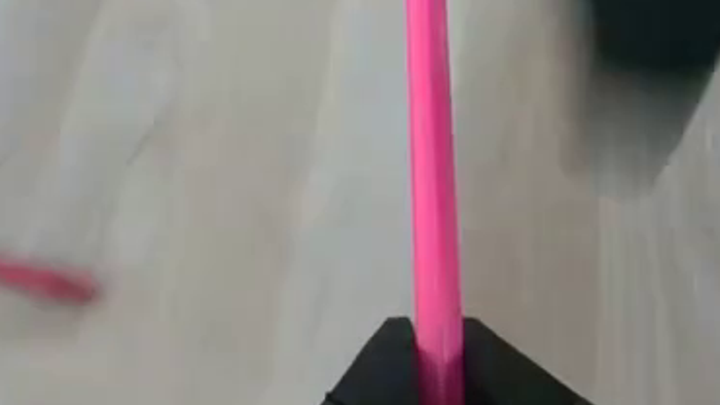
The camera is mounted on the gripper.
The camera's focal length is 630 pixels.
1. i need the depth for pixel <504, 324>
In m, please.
0.18 meters
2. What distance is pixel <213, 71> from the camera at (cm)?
23 centimeters
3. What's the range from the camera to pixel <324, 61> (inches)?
9 inches
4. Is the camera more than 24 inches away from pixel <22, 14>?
No
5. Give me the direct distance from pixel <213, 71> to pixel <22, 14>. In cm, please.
9 centimeters
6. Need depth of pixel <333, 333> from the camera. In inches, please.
7 inches
